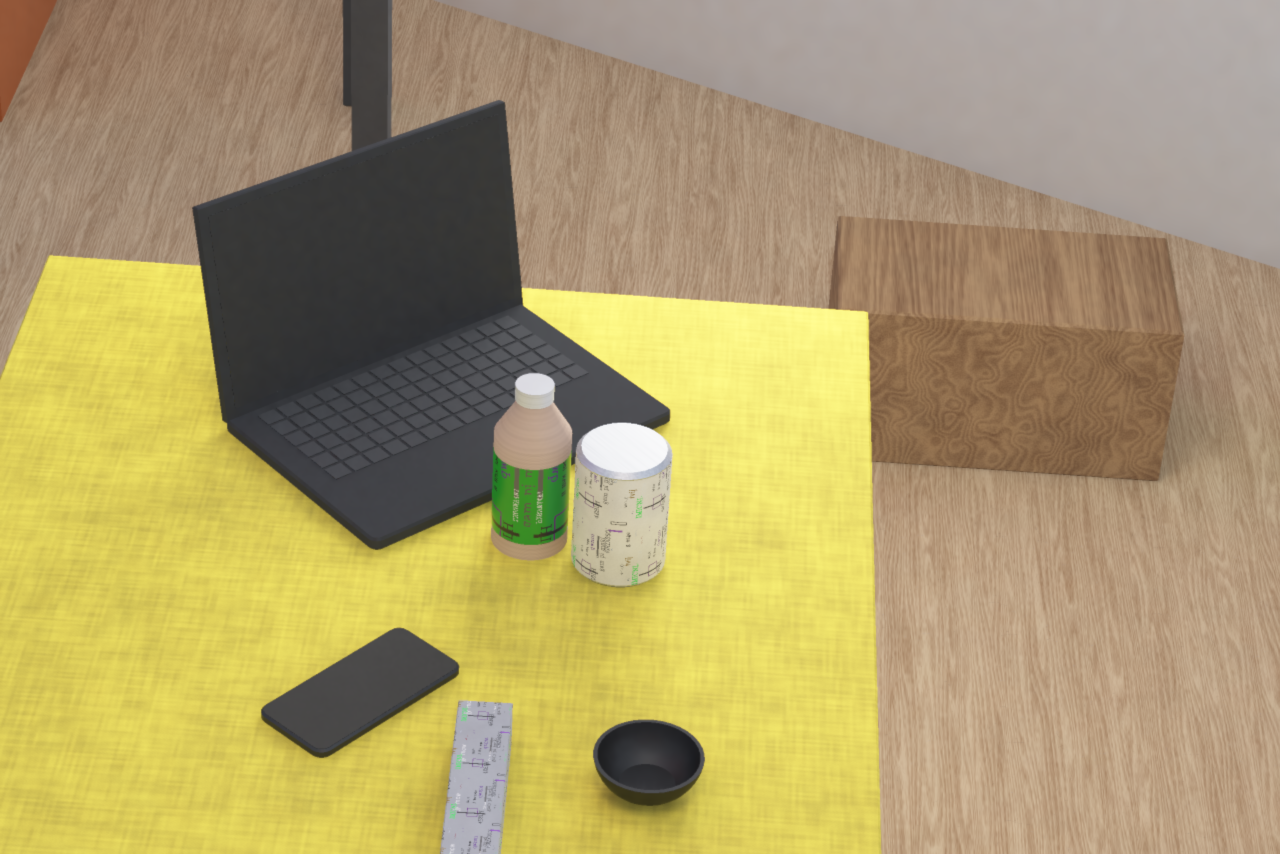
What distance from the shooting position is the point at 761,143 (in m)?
4.816

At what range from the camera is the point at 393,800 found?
7.120 ft

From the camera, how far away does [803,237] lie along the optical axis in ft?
15.048

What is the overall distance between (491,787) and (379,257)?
60.5cm

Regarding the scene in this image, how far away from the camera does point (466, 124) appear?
2.591 m

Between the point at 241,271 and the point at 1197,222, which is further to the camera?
the point at 1197,222

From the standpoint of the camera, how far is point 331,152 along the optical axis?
15.498 ft

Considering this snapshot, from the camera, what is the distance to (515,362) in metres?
2.616

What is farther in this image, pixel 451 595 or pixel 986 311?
pixel 986 311

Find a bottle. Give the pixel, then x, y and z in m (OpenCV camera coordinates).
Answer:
(531, 473), at (-0.084, 0.036, 2.361)

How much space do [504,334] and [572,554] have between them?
316 millimetres

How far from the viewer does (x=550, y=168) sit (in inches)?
185.74

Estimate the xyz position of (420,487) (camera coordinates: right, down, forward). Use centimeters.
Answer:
(-17.6, 4.9, 246.1)

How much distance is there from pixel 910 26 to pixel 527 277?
2.451 ft

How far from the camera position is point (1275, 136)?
4.480 metres

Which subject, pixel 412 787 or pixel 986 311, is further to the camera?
pixel 986 311

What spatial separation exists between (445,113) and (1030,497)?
1.279 metres

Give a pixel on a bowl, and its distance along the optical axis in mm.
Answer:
(648, 761), 2211 mm

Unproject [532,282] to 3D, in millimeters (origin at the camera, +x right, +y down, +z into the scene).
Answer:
(-156, -210, 4443)
